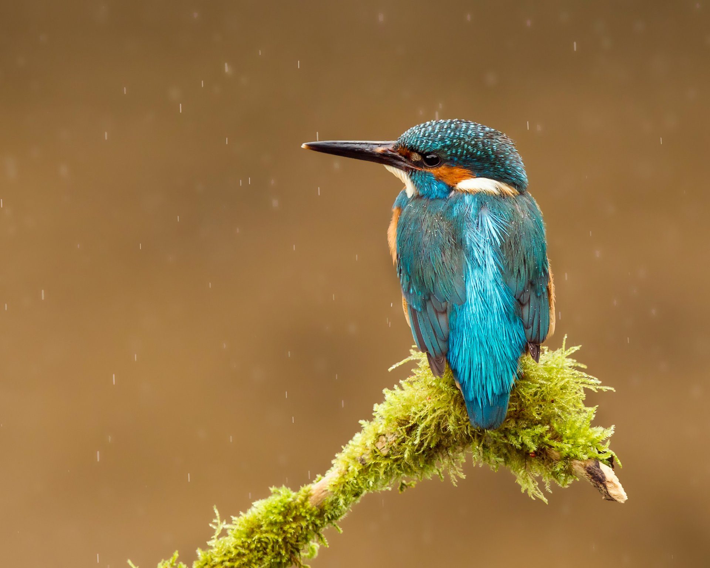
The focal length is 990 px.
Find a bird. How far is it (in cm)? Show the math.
Position in the image: (466, 256)
Opposite edges: (429, 121), (504, 419)
Size in pixels = sqrt((504 - 429)**2 + (419 - 121)**2) = 307 px
Real size ~ 11.5 cm
Depth = focal length * real size / size in pixels = 990 * 11.5 / 307 = 37.1 cm
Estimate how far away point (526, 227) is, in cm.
37.6
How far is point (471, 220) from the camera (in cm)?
37.1
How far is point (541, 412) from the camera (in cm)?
35.6
